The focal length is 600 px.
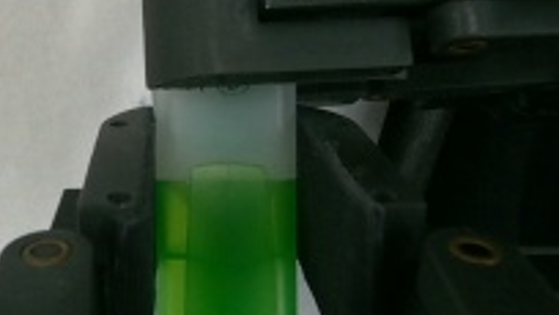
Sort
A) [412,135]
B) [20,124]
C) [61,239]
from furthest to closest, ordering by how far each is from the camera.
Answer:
[412,135]
[20,124]
[61,239]

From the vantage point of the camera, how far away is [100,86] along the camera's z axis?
156 mm

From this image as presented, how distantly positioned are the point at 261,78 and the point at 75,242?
0.030 m

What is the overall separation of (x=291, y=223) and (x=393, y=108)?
109 millimetres

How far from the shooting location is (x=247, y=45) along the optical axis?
2.86 inches

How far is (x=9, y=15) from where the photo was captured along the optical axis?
5.76 inches

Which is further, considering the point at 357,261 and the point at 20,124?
the point at 20,124

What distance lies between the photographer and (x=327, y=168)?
84mm

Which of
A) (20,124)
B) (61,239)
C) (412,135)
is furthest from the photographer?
(412,135)

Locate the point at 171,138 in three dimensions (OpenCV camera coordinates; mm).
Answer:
(-15, -3, 80)

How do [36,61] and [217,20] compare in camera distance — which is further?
[36,61]

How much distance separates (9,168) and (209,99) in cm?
9.2

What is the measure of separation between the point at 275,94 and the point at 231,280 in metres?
0.026

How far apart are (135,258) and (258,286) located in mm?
19

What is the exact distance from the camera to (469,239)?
0.248 ft

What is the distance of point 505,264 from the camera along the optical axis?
0.071 meters

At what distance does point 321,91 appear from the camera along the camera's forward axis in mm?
93

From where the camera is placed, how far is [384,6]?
75 mm

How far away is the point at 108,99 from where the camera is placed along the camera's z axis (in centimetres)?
15.7

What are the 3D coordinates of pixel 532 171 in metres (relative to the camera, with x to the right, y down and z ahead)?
(0.079, 0.004, 0.206)

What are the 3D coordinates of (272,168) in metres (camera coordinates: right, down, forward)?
(-0.001, 0.001, 0.083)

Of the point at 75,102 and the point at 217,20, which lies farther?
the point at 75,102

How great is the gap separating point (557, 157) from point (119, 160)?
0.168 m
